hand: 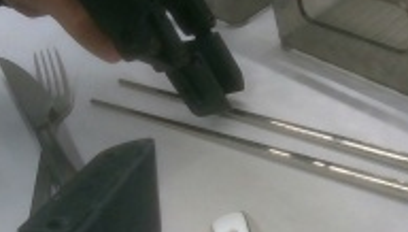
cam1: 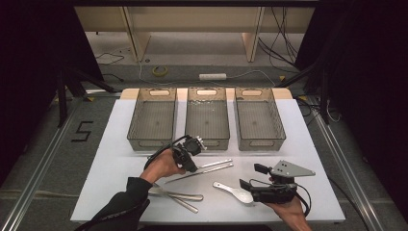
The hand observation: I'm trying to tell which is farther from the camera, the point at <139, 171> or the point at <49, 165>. the point at <49, 165>
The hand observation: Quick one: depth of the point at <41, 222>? ~69 mm
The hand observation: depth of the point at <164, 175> ~271 mm
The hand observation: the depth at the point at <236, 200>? ~241 mm
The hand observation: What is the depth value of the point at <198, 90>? ~269 mm
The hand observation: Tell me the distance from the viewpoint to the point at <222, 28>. ~382 mm
